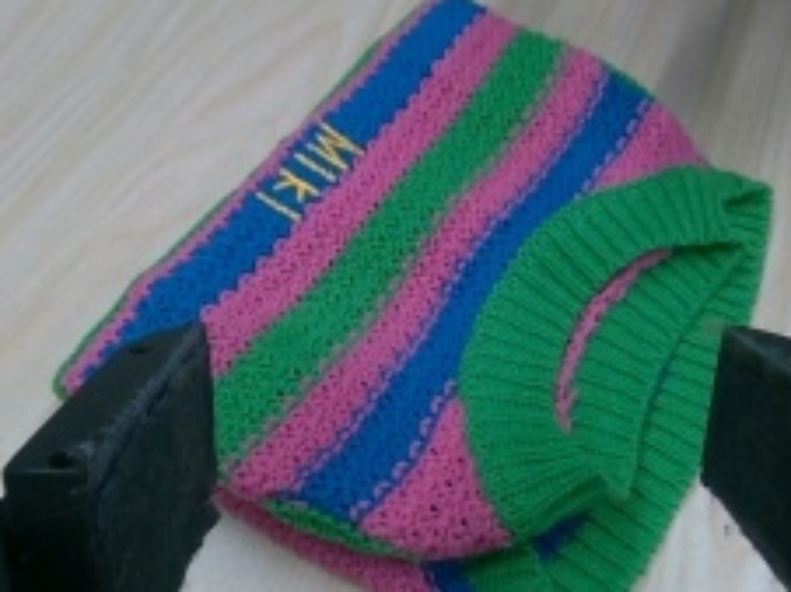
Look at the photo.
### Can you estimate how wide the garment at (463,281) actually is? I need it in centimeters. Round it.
Approximately 13 cm.

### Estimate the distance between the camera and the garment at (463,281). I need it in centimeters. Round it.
Its depth is about 20 cm.

